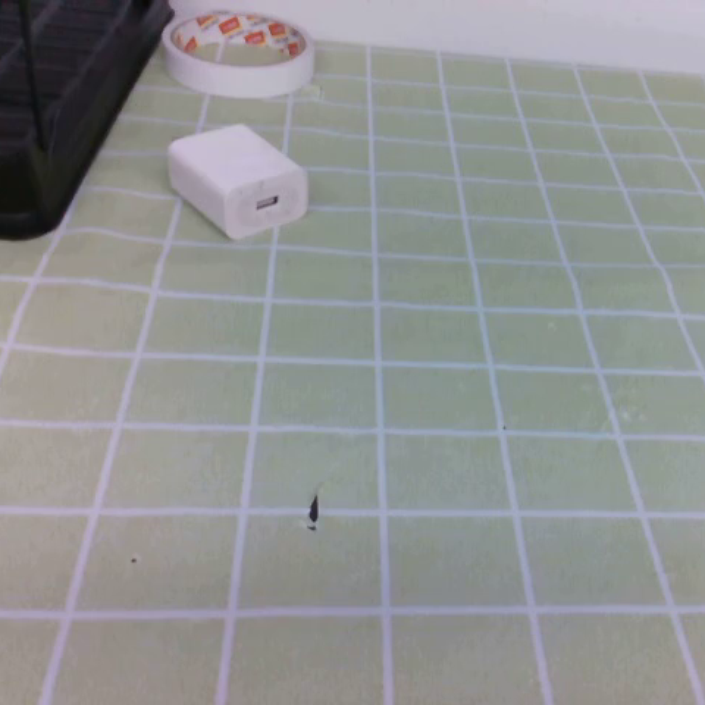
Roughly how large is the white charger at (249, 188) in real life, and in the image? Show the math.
Physical size ≈ 6.6 cm
Edges: (189, 136), (288, 222)
Size in pixels = √((288 − 189)² + (222 − 136)²) = 131 px
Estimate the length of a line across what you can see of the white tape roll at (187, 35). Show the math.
Physical size ≈ 9.2 cm
Edges: (164, 48), (313, 61)
Size in pixels = √((313 − 164)² + (61 − 48)²) = 150 px
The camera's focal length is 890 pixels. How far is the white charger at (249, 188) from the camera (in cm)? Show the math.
Distance = focal length × physical size / size in pixels = 890 × 6.6 / 131 = 44.8 cm
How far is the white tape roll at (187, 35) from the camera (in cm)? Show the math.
Distance = focal length × physical size / size in pixels = 890 × 9.2 / 150 = 54.6 cm
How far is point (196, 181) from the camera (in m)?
0.443
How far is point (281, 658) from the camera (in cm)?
28.7
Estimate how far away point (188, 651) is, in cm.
28.3
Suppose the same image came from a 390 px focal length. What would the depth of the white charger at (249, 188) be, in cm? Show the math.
Distance = focal length × physical size / size in pixels = 390 × 6.6 / 131 = 19.6 cm
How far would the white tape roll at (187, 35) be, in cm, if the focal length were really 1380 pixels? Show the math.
Distance = focal length × physical size / size in pixels = 1380 × 9.2 / 150 = 84.6 cm
